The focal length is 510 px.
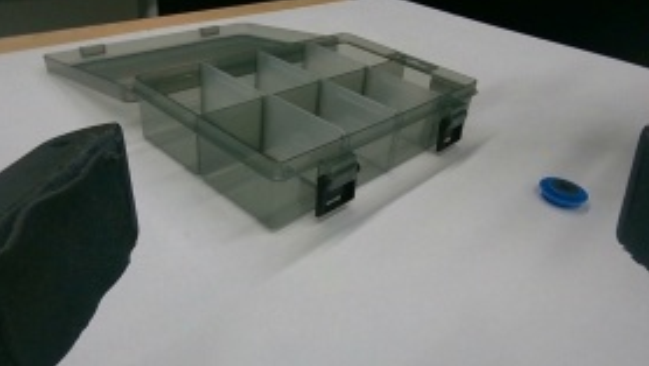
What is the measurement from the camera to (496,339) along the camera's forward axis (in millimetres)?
212

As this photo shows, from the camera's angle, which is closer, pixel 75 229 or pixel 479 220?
pixel 75 229

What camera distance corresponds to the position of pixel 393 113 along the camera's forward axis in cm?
29.7

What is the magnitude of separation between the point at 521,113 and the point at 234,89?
261 millimetres

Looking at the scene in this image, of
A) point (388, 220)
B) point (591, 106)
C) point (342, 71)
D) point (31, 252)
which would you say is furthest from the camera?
point (591, 106)

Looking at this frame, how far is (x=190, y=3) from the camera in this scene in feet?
4.73

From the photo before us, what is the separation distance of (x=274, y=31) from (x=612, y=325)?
0.43m

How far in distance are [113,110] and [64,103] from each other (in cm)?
3.5

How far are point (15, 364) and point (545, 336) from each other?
8.11 inches

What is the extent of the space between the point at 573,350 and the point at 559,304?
0.03 meters

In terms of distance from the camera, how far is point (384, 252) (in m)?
0.25

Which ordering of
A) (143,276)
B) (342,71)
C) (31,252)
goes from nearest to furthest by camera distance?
(31,252)
(143,276)
(342,71)

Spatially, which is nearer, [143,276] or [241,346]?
[241,346]

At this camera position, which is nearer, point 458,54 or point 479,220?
point 479,220

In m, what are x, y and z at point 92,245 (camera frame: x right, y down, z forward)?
(-0.035, 0.010, 0.078)

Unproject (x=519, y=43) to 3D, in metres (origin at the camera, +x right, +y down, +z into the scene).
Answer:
(0.259, -0.186, 0.656)

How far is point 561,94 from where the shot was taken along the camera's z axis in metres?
0.50

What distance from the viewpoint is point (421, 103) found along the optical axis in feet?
1.02

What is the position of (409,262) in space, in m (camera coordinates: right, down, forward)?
(0.042, 0.039, 0.249)

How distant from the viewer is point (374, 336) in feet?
0.68

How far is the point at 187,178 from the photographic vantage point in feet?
0.96

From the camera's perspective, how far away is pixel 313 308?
8.56 inches

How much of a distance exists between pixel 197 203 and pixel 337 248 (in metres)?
0.08
